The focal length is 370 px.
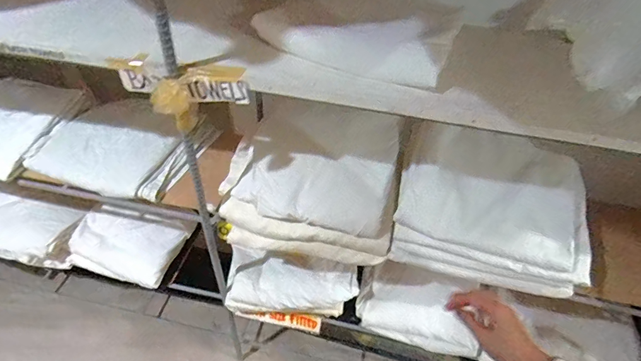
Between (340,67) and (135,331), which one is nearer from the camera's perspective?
(340,67)

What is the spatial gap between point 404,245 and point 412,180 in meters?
0.129

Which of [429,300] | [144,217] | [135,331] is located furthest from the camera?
[135,331]

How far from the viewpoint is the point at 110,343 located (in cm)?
136.4

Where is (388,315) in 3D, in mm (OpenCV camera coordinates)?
(180, 358, 987)

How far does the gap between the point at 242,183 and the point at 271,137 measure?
0.116 m

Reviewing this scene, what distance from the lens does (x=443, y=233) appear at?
2.287 feet

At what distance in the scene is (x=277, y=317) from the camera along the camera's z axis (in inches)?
41.08

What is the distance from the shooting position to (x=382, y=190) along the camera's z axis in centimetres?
74.9

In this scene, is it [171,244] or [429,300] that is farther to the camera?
[171,244]

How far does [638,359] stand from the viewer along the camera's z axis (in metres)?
0.930

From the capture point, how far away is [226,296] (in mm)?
996

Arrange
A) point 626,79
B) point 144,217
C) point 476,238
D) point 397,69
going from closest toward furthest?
1. point 626,79
2. point 397,69
3. point 476,238
4. point 144,217

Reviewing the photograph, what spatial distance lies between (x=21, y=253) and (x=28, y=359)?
563mm

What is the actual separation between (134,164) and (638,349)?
4.295 feet

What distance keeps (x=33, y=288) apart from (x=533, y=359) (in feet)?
5.683

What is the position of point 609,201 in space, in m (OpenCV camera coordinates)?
(0.691, 0.049, 0.893)

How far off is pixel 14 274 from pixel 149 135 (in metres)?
1.099

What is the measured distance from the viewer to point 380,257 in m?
0.765

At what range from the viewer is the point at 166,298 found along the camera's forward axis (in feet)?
4.627

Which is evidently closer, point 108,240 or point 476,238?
point 476,238

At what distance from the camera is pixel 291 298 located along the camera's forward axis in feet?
3.125

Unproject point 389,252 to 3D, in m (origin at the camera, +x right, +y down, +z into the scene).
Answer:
(0.139, 0.144, 0.751)
